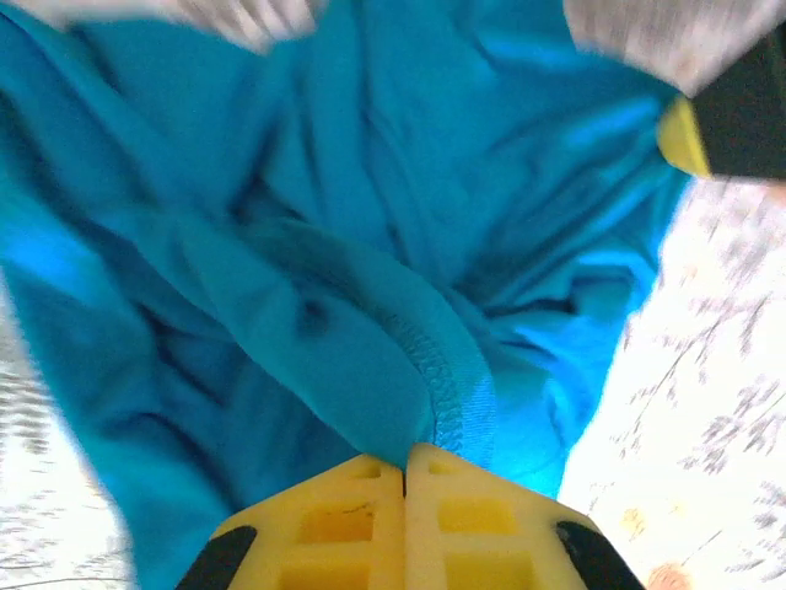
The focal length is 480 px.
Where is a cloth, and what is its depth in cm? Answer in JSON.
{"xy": [375, 236], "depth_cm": 24.2}
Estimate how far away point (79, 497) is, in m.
0.218
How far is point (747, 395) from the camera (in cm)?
26.7
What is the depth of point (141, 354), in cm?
21.5
